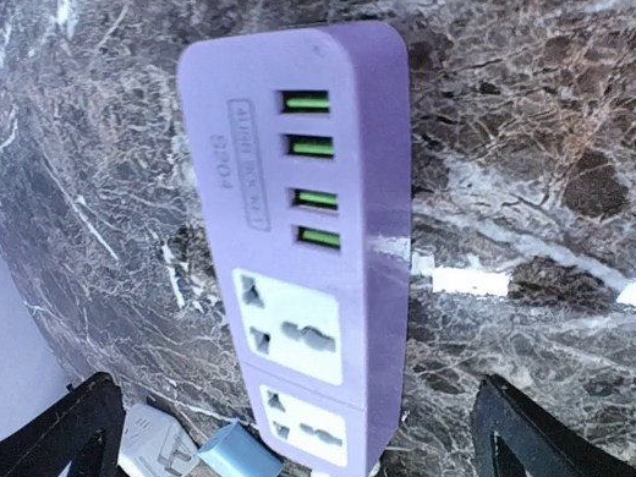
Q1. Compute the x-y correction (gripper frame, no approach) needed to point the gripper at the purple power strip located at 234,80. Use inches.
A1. 0.6 inches left and 2.8 inches up

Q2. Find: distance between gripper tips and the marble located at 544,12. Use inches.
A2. Approx. 4.2 inches

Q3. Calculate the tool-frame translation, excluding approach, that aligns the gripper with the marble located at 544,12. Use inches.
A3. 2.1 inches right and 3.5 inches up

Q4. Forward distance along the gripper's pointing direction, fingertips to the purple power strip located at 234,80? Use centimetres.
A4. Approx. 3.0 centimetres

